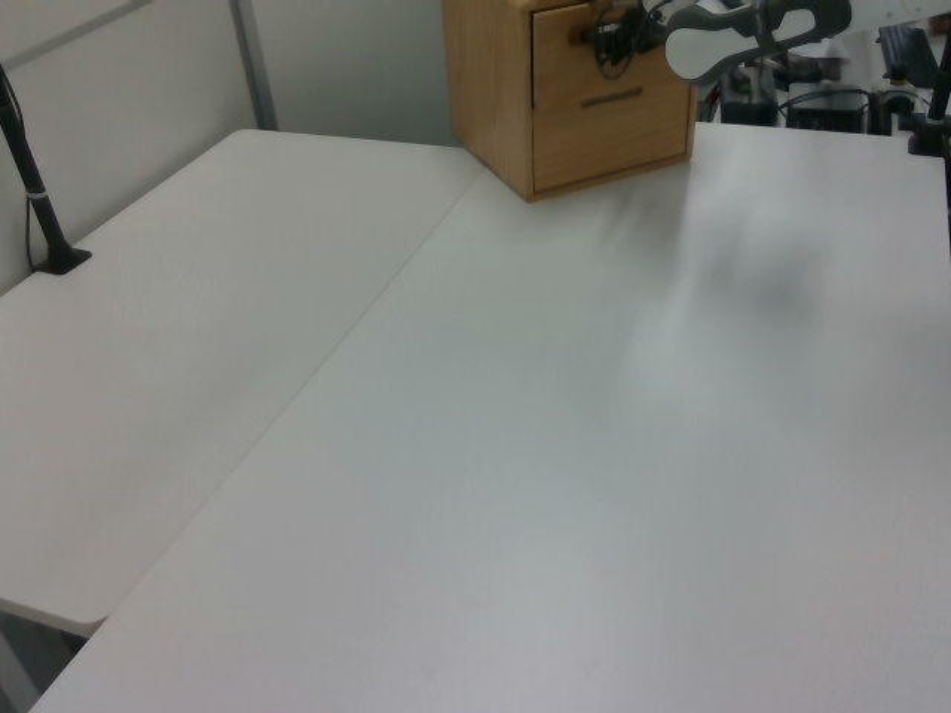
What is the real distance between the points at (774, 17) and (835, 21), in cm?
7.1
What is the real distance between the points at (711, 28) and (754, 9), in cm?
6.2
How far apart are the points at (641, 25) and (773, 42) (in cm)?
28.2
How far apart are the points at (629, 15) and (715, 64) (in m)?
0.235
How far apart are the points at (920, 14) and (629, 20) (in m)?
0.443
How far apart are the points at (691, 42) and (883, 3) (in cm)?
22.9
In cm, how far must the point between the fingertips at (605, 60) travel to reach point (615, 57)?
1.7
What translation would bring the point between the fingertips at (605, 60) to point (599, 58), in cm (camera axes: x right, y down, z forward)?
-1.3, 0.7, -2.8
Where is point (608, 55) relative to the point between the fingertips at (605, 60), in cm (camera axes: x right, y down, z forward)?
-0.2, 0.9, -4.9
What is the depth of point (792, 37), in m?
1.058
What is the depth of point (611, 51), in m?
1.406
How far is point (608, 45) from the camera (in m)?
1.412
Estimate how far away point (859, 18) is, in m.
1.014
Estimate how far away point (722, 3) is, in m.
1.151
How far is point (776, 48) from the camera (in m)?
1.079
